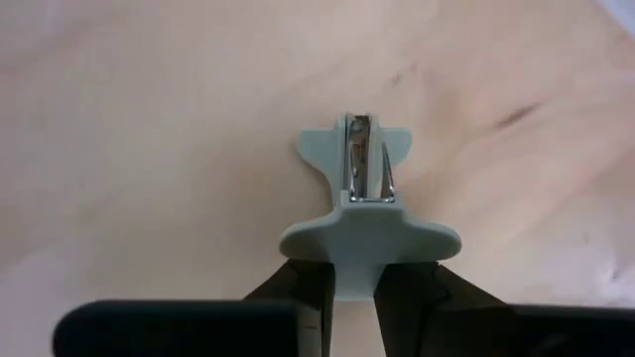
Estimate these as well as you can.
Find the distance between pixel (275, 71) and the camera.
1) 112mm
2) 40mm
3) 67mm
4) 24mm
1)
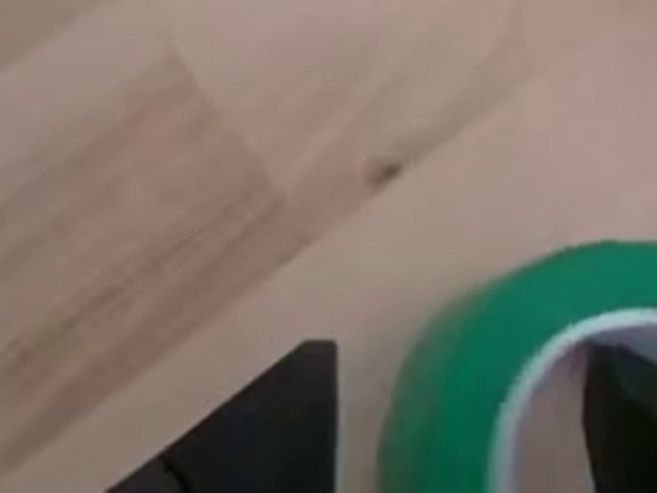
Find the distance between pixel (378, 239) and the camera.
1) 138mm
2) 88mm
1)
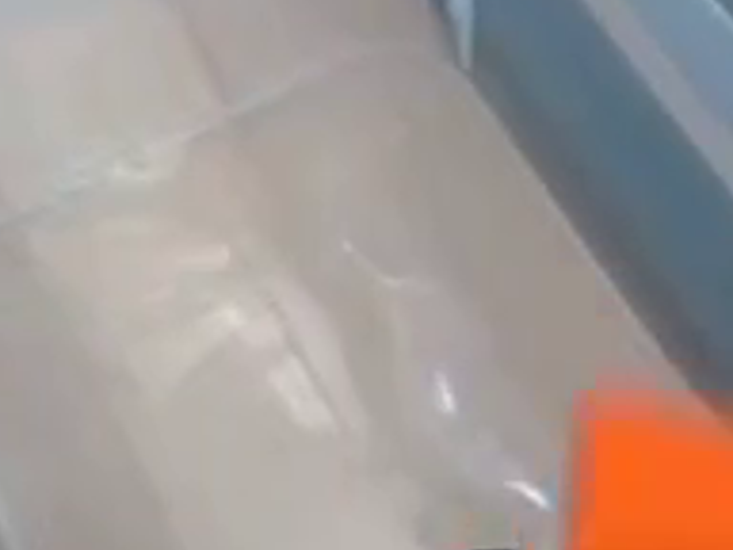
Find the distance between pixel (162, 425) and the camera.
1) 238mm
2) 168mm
1)
